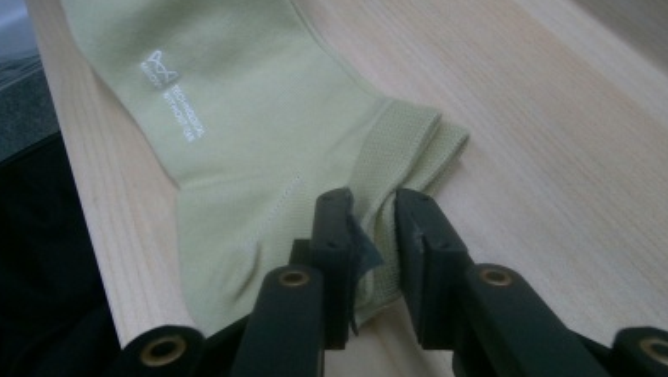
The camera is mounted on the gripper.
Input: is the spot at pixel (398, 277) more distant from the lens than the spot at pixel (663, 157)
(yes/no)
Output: no
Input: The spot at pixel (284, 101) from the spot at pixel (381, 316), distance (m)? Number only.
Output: 0.083
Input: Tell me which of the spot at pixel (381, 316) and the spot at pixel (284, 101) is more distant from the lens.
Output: spot at pixel (284, 101)
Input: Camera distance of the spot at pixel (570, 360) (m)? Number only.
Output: 0.047
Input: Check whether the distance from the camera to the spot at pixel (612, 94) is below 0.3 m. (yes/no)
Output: yes
